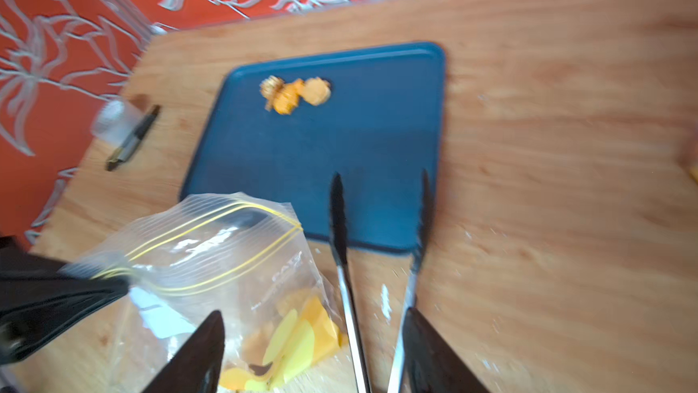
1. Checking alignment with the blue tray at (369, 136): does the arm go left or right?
right
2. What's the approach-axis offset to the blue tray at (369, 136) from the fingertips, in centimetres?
27.4 cm
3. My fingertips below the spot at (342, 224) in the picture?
yes
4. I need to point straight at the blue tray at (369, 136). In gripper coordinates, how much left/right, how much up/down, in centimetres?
right: 6.9 cm and down: 3.4 cm
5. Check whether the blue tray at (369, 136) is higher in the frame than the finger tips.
yes
